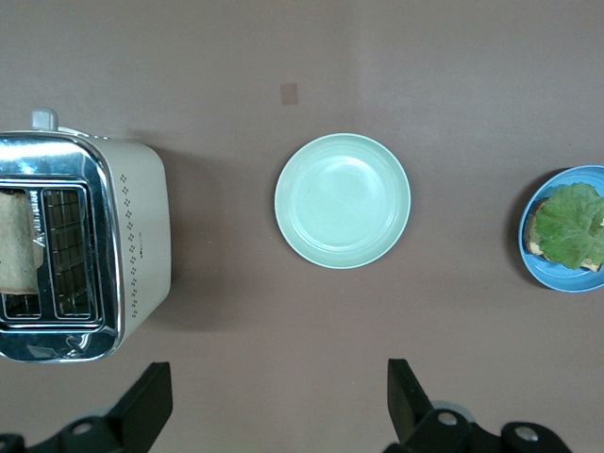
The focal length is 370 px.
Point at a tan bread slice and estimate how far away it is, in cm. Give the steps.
Pixel: (20, 254)
Edges: (21, 192), (21, 293)
Size in the image = 293 - 192 = 101 px
Actual size ≈ 10.6 cm
Distance from the camera = focal length * actual size / size in the image = 370 * 10.6 / 101 = 38.8 cm
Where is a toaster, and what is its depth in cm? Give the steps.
Pixel: (85, 214)
Edges: (85, 133), (85, 360)
Size in the image = 360 - 133 = 227 px
Actual size ≈ 24.7 cm
Distance from the camera = focal length * actual size / size in the image = 370 * 24.7 / 227 = 40.3 cm
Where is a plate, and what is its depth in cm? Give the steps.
Pixel: (343, 193)
Edges: (275, 201), (410, 201)
Size in the image = 410 - 275 = 135 px
Actual size ≈ 19.9 cm
Distance from the camera = focal length * actual size / size in the image = 370 * 19.9 / 135 = 54.5 cm
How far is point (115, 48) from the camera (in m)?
0.509
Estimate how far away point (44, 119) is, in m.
0.408
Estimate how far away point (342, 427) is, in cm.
63.0
